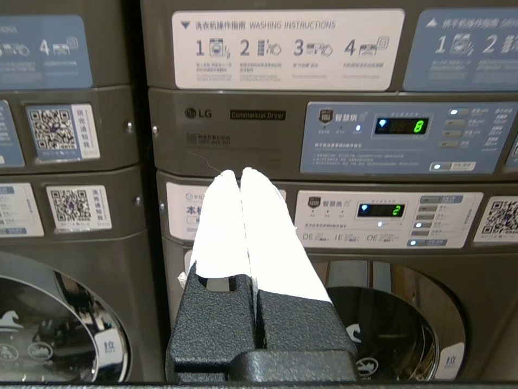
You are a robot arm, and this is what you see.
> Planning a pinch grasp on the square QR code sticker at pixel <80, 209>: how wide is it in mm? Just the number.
98
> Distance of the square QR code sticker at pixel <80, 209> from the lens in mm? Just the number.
606
